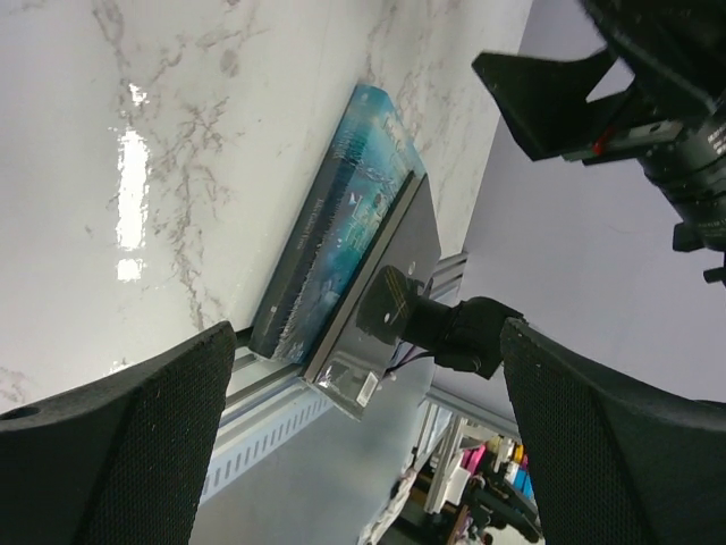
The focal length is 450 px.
### depth of point (302, 111)
Give it in cm. Number only.
29.8

### Depth-wise, point (429, 128) or point (635, 460): which comes first?
point (635, 460)

### What's the depth to point (478, 195) (cm)? Number only.
80.0

### Distance from point (281, 491) to point (638, 442) (cm)? Number only.
44.6

